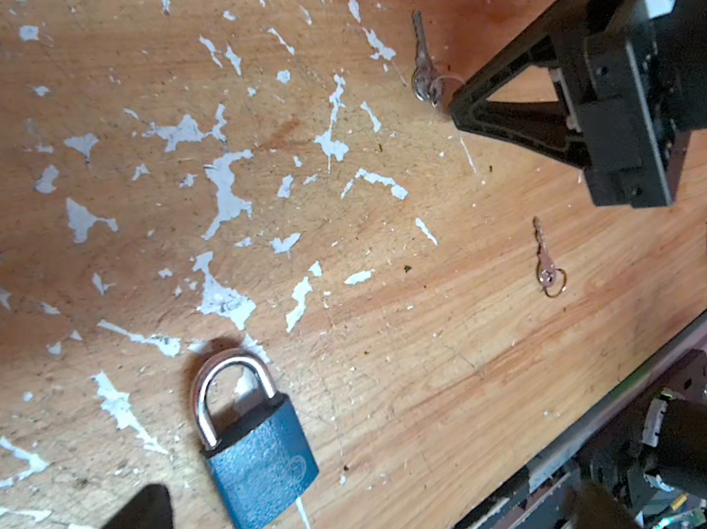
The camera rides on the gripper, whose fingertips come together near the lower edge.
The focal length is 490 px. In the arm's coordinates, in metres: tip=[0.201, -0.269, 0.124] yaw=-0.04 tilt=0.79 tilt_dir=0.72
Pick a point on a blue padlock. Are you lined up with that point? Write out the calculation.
Blue padlock: at (262, 461)
Spot straight below the gripper: (193, 392)
Gap right in the image ≈ 0.024 m
Gap up in the image ≈ -0.026 m
Image right, in the arm's axes = (cos(yaw), sin(yaw)) = (cos(-0.04), sin(-0.04)) = (0.999, -0.040)
Image up, in the arm's axes = (-sin(yaw), cos(yaw)) = (0.040, 0.999)
Move = gap right · image right + gap up · image up = 0.024 · (0.999, -0.040) + (-0.026) · (0.040, 0.999) = (0.023, -0.027) m
Target = tip + move = (0.201, -0.269) + (0.023, -0.027) = (0.224, -0.296) m
Distance to move = √(0.023² + (-0.027)²) = 0.035 m
Lined up (within 0.02 m)? 0.035 ≥ 0.02, so no
